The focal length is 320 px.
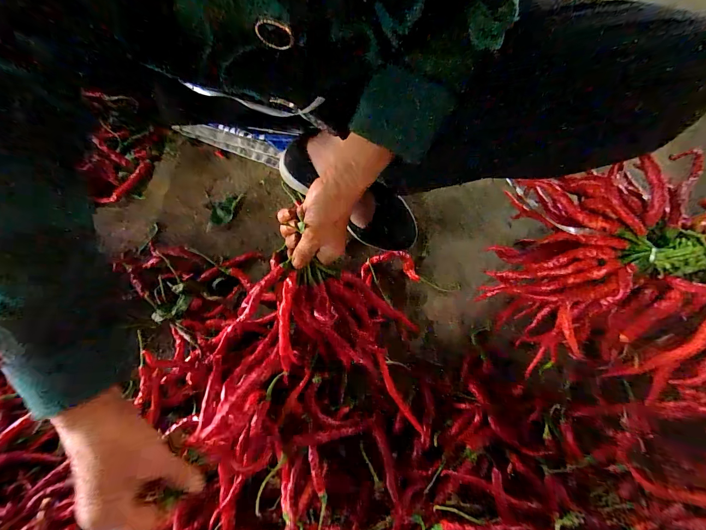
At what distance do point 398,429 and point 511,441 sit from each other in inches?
5.40

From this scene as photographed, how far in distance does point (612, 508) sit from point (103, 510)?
0.498 meters

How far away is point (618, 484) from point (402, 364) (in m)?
0.269

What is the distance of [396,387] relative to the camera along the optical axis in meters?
0.421

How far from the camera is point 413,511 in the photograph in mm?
349

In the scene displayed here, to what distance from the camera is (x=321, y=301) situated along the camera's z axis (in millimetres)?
394

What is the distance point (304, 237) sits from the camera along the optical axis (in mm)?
349

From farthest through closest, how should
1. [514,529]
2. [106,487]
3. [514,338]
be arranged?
[514,338] > [514,529] > [106,487]

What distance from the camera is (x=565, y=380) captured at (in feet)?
1.494

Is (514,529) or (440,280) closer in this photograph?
(514,529)

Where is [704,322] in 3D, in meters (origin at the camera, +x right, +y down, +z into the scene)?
(0.373, 0.061, 0.344)

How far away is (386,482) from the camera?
1.199 ft

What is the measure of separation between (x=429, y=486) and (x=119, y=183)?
589 mm

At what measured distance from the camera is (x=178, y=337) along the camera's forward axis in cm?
43.9

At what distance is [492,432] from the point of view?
399mm

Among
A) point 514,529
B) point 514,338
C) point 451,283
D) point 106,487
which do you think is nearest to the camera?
point 106,487

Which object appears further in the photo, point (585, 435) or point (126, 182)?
point (126, 182)

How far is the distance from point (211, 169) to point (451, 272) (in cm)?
41.1

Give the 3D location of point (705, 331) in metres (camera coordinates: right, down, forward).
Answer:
(0.370, 0.070, 0.340)

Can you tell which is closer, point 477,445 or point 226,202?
point 477,445

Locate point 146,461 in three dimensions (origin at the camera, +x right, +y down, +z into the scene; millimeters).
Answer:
(-167, 158, 261)

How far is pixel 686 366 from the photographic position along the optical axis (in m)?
0.369
